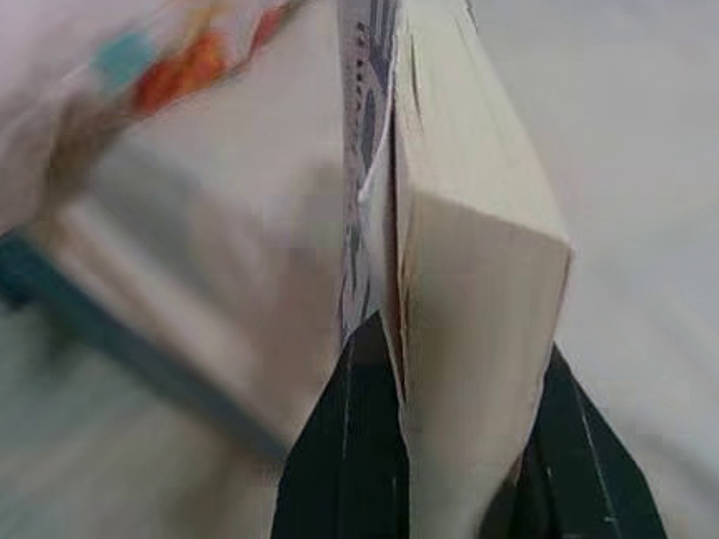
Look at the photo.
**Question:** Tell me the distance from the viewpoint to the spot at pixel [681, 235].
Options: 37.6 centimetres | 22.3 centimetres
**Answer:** 37.6 centimetres

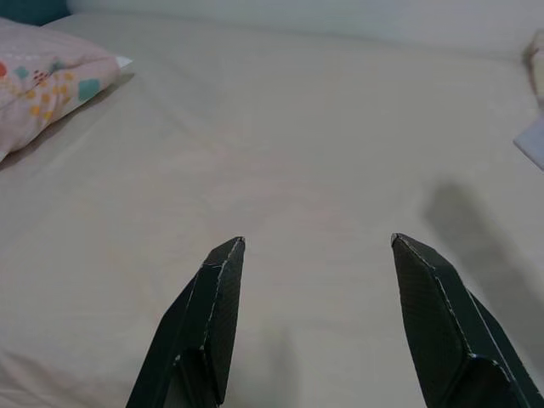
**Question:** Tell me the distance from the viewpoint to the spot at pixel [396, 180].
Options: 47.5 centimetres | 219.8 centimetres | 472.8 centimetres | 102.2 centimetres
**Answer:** 47.5 centimetres

